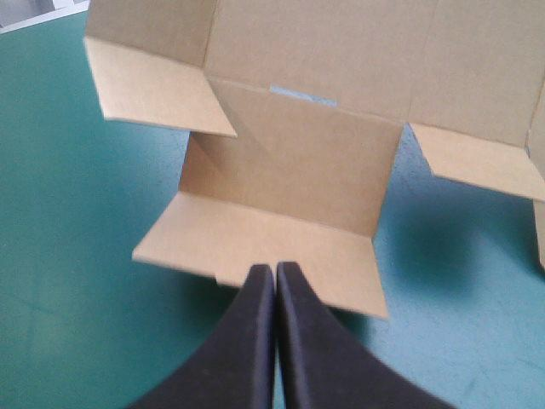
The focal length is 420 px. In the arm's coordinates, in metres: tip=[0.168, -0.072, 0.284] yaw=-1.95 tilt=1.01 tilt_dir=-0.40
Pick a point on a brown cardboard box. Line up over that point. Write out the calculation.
Brown cardboard box: at (309, 119)
Going straight down, the gripper lands: below the image
Error right in the image ≈ 0.035 m
Error up in the image ≈ 0.194 m
Image right, in the arm's axes = (cos(yaw), sin(yaw)) = (cos(-1.95), sin(-1.95)) = (-0.370, -0.929)
Image up, in the arm's axes = (-sin(yaw), cos(yaw)) = (0.929, -0.370)
Move = error right × image right + error up × image up = 0.035 × (-0.370, -0.929) + 0.194 × (0.929, -0.370) = (0.167, -0.104) m
New position = tip + move = (0.168, -0.072) + (0.167, -0.104) = (0.335, -0.176) m
Length of the move = √(0.167² + (-0.104)²) = 0.197 m
Lined up before the move (within 0.02 m)? 0.197 ≥ 0.02, so no
